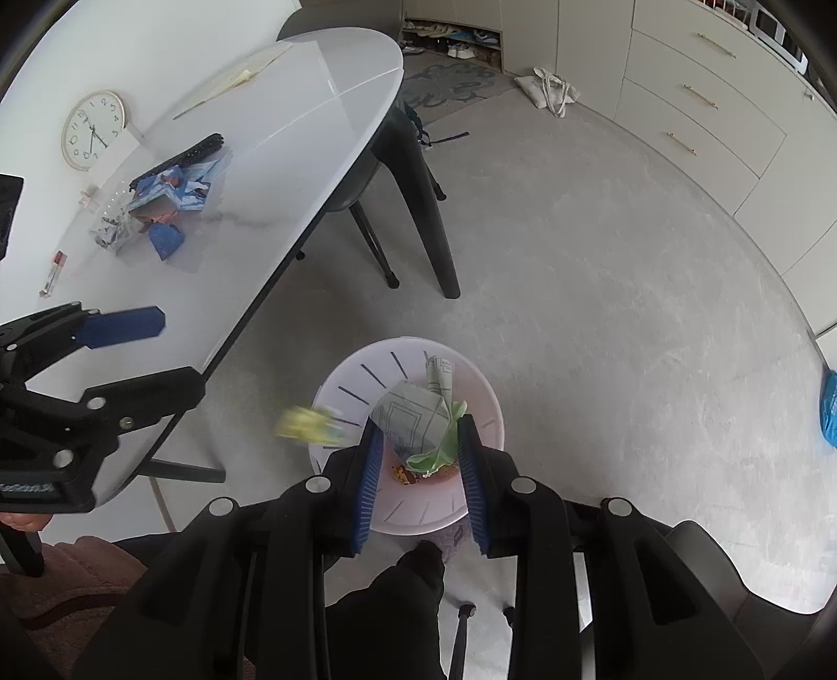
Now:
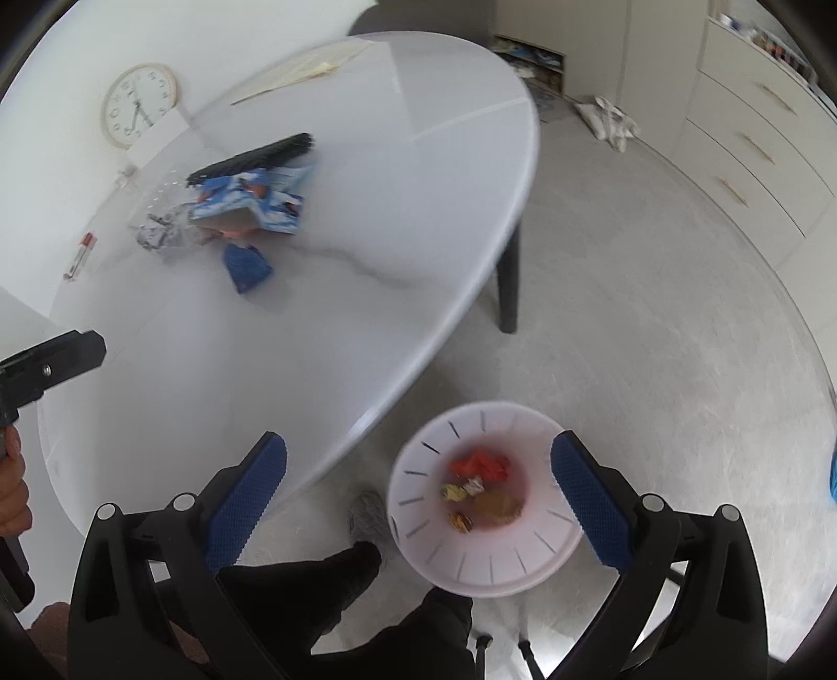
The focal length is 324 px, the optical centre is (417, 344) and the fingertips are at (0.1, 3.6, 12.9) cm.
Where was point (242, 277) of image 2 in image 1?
[163, 246]
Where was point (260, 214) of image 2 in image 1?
[175, 199]
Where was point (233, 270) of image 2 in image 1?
[155, 242]
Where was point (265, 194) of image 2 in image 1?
[179, 184]
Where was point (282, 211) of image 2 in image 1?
[194, 195]
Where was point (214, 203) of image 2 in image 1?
[143, 197]
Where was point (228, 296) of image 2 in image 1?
[158, 266]
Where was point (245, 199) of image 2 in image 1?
[163, 189]
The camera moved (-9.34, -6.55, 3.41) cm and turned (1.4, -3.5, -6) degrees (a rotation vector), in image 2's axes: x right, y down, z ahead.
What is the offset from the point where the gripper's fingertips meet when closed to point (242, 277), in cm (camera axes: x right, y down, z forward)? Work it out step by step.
Match in image 1: (163, 246)
Lens distortion: too large to triangulate
Estimated depth ~ 22.1 cm
Right of the camera ~ -13.6 cm
Down from the camera ~ -5.2 cm
Offset = (right, down, depth) - fingertips = (-13.6, -5.2, 22.1) - (0.1, 3.6, 12.9) = (-13.7, -8.8, 9.2) cm
Between the fingers? no
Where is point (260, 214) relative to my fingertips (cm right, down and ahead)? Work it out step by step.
Match in image 1: (175, 199)
Lens distortion: too large to triangulate
Estimated depth ~ 23.3 cm
Right of the camera ~ -13.2 cm
Down from the camera ~ -11.0 cm
Offset = (right, down, depth) - fingertips = (-13.2, -11.0, 23.3) - (0.1, 3.6, 12.9) = (-13.3, -14.6, 10.4) cm
Between the fingers? no
